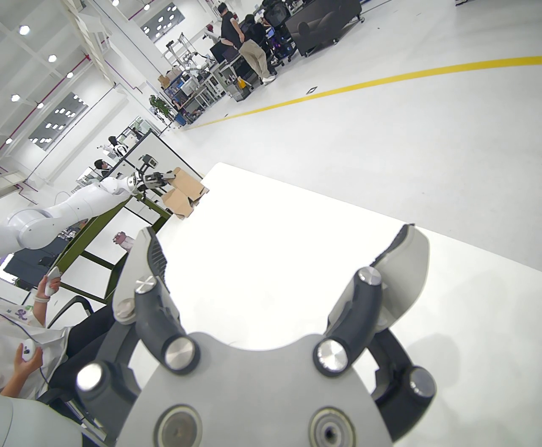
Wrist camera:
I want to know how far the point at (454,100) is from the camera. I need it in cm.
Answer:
108.5 cm.
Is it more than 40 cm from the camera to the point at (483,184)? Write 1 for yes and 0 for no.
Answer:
1
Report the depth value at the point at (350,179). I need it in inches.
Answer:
48.1 in.
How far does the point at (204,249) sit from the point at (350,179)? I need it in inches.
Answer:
39.7 in.
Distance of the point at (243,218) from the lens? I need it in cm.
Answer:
49.9 cm.
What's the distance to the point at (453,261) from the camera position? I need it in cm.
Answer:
20.3 cm.
